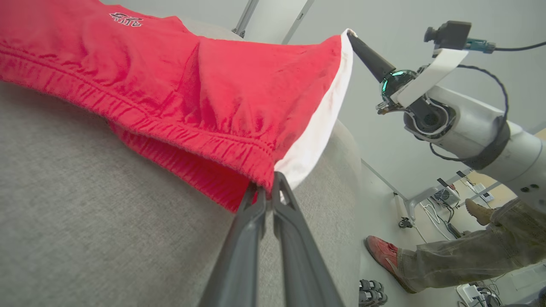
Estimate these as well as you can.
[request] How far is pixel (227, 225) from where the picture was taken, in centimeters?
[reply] 17.3 cm
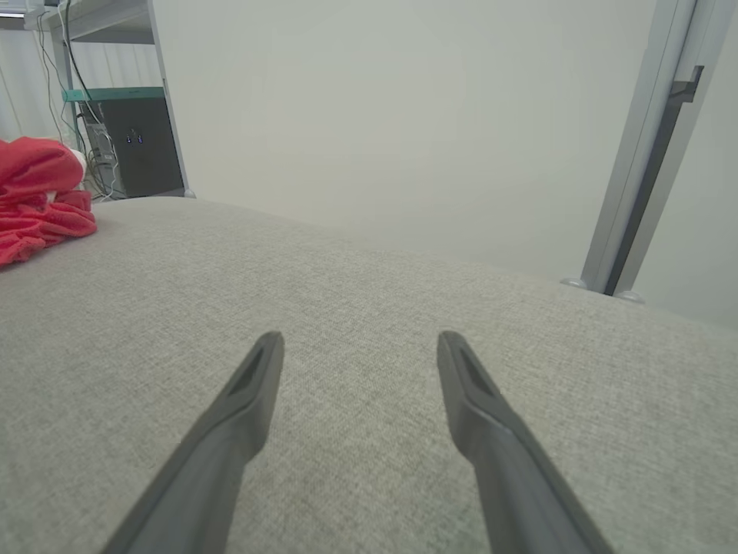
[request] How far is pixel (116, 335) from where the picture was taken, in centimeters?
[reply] 16.5 cm
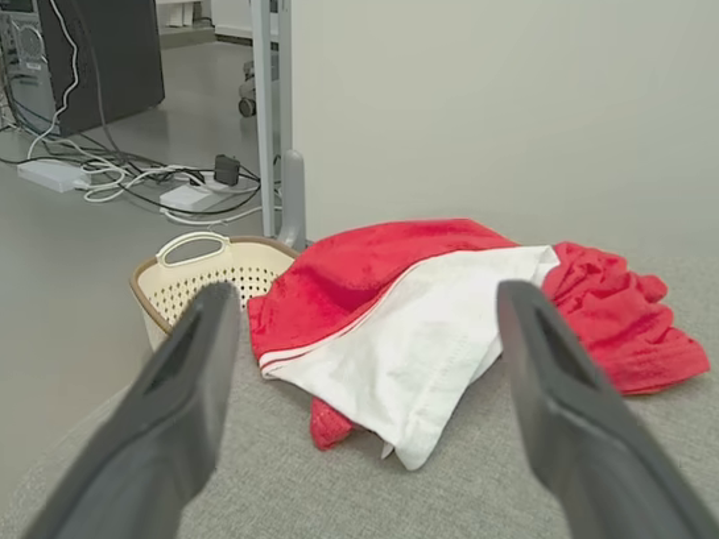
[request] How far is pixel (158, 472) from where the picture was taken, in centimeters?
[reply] 7.2 cm
